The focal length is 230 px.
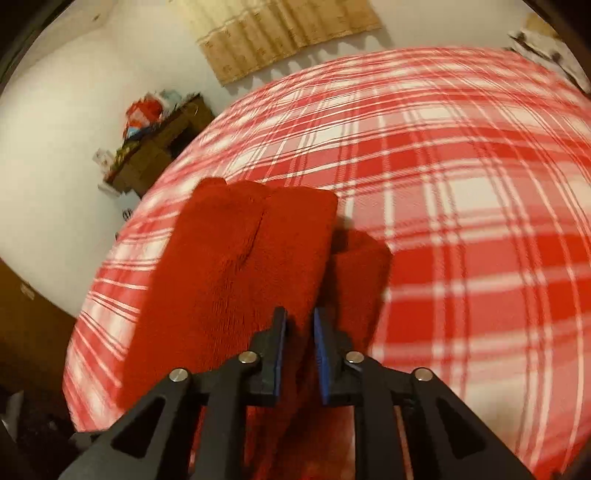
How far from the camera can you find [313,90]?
0.514m

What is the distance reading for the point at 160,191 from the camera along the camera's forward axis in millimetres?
539

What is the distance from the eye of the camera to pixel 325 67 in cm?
73.3

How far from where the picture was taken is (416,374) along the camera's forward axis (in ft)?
0.211

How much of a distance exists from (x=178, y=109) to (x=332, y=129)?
2.105 metres

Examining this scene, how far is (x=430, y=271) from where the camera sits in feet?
0.464

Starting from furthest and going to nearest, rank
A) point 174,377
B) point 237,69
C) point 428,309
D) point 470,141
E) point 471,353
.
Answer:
point 237,69, point 470,141, point 428,309, point 471,353, point 174,377

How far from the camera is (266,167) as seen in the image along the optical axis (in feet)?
1.066

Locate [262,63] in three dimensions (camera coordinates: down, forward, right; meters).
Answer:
(-1.642, 1.437, -0.301)

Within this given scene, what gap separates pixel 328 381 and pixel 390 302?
3.69 inches

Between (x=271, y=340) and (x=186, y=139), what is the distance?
2.400 meters

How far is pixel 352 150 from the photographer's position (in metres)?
0.260

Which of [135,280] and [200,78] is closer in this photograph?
[135,280]

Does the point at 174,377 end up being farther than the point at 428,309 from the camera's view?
No

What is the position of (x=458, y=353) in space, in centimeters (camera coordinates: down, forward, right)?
(6.0, 10.2, 9.7)

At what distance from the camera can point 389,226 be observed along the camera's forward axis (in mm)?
178

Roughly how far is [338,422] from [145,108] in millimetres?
2600

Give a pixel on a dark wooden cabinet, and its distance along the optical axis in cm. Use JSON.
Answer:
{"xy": [159, 151], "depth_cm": 152.4}
